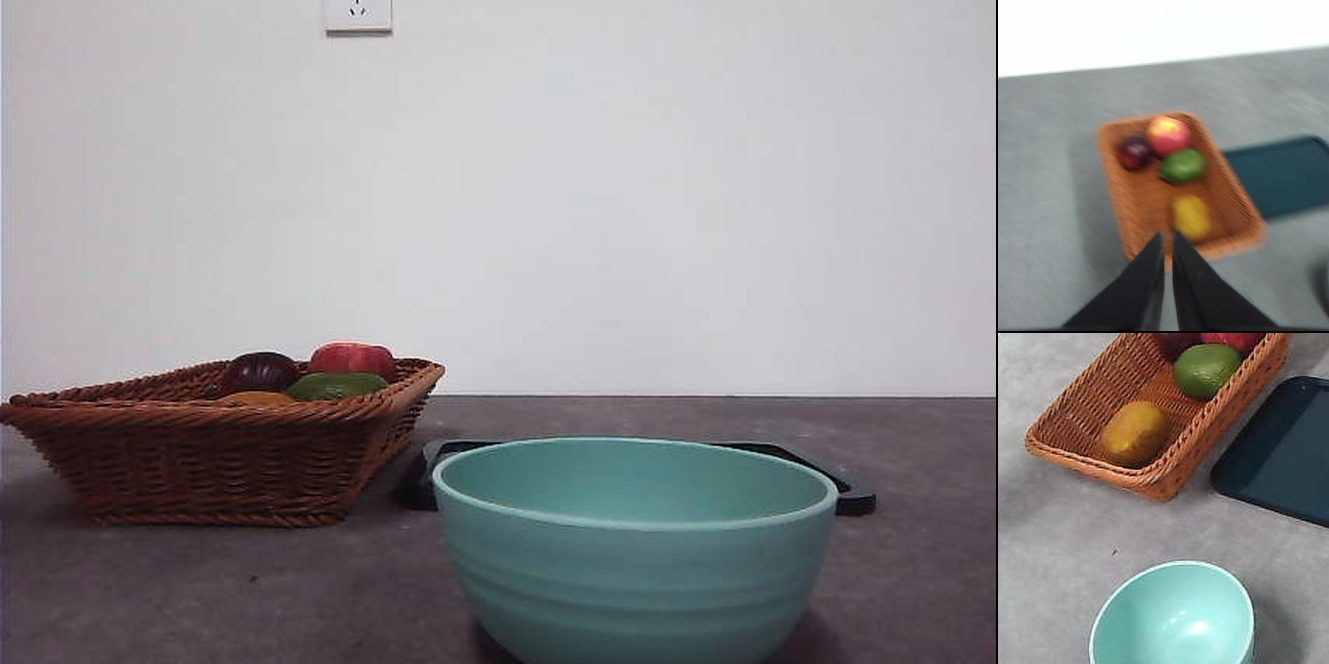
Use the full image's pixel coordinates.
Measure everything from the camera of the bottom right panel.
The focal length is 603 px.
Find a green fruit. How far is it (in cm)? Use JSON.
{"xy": [1207, 370], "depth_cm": 59.7}
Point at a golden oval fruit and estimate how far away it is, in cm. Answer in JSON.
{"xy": [1135, 433], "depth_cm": 58.0}
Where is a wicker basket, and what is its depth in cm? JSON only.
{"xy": [1104, 387], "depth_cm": 66.7}
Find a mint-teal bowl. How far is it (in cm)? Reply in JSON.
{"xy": [1173, 626], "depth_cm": 46.9}
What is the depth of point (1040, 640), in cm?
52.6
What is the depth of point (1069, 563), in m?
0.573
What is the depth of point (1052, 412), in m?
0.637
